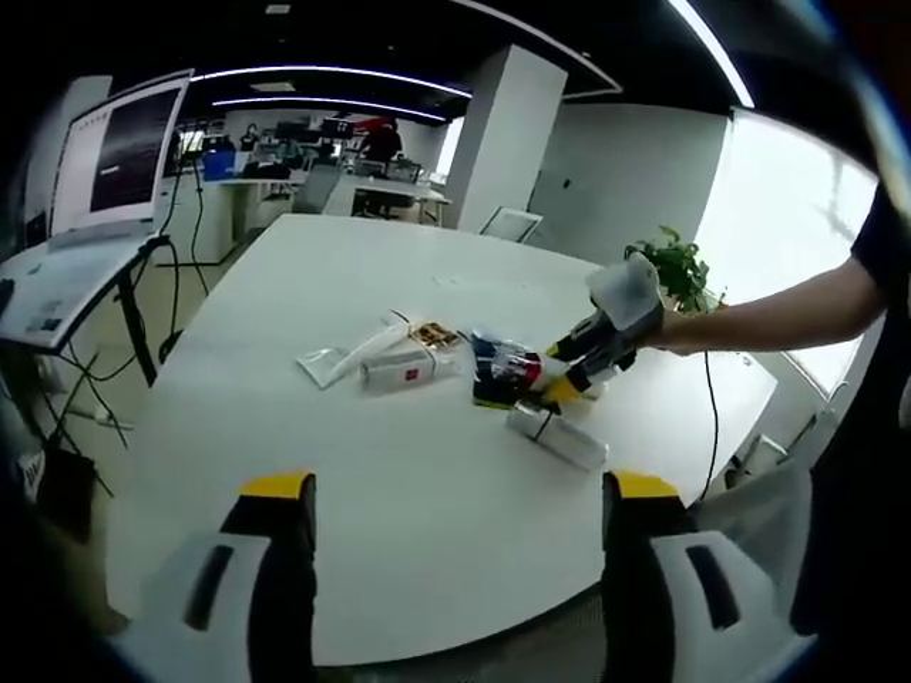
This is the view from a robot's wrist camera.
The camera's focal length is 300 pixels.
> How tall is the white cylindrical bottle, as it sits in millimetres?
31
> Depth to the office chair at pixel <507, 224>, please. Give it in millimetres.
1382
